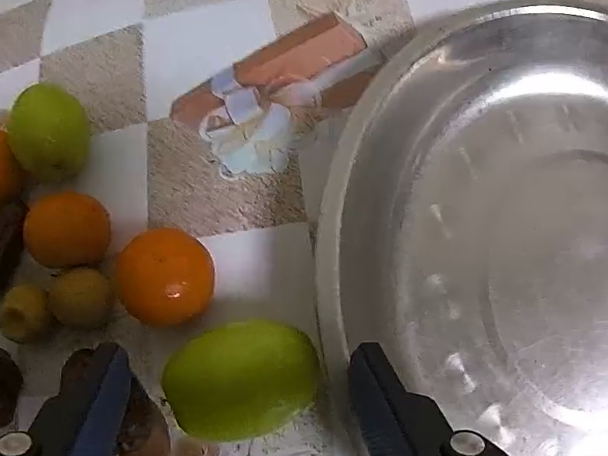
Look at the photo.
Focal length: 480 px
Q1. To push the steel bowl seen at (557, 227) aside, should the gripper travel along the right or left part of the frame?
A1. right

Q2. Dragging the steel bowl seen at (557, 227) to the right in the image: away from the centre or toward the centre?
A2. away from the centre

